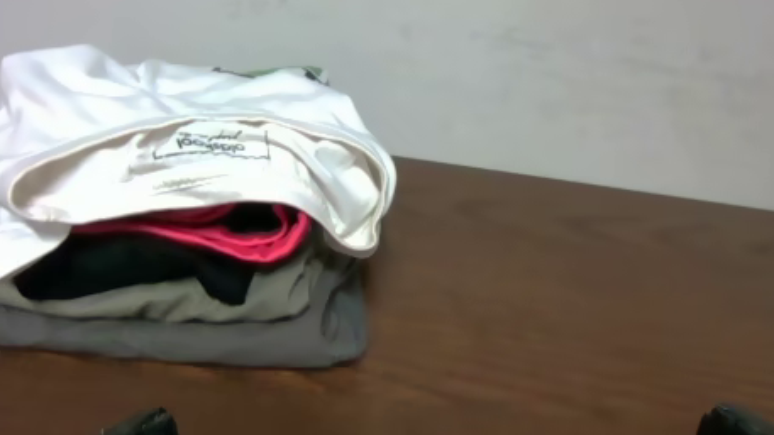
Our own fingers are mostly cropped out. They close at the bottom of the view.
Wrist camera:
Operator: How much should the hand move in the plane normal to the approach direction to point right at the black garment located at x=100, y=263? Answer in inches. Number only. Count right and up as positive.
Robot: -7.0, -2.6
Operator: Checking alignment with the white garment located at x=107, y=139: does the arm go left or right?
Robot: left
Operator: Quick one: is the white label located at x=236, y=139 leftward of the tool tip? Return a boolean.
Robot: True
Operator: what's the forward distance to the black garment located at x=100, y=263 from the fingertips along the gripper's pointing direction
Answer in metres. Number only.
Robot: 0.181
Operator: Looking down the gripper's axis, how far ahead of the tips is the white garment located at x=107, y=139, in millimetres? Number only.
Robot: 192
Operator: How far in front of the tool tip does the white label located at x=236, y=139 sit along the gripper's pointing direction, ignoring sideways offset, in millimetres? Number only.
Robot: 212
